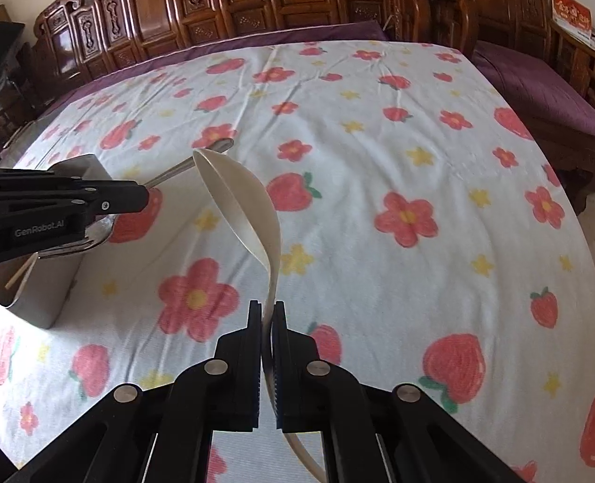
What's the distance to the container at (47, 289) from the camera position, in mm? Approx. 197 mm
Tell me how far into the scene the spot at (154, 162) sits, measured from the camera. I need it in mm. Approx. 322 mm
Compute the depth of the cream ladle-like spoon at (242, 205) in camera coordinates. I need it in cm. Approx. 12.8 cm
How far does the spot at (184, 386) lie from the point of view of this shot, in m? Approx. 0.067 m
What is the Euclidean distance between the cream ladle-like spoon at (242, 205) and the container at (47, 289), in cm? Approx. 23.1 cm
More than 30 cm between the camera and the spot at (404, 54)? Yes
